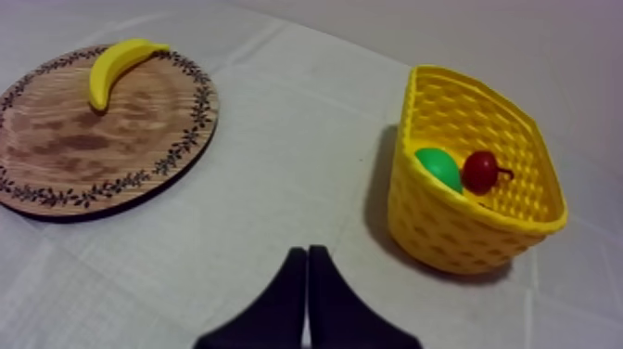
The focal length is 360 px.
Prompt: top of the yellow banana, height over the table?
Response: It reaches 1.4 in.

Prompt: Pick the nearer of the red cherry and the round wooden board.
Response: The round wooden board is nearer.

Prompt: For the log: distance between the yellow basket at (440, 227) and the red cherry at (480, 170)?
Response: It comes to 6.2 in.

